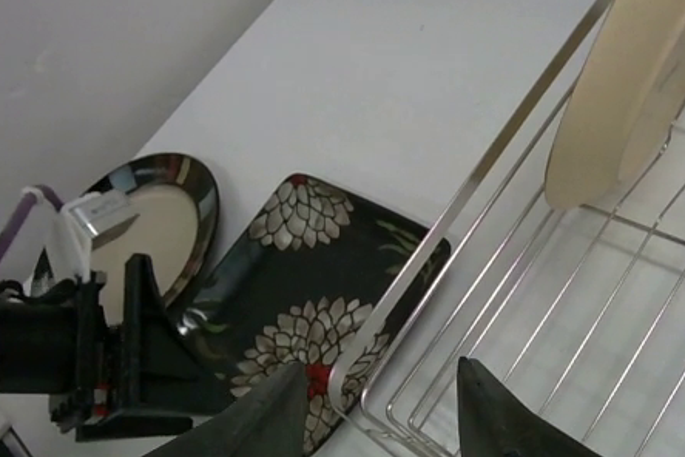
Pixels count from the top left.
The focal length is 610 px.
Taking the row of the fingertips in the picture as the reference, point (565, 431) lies below it.
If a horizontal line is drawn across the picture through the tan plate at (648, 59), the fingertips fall below it.
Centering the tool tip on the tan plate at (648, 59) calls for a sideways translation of 117 mm right.
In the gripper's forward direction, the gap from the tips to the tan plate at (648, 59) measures 175 mm.
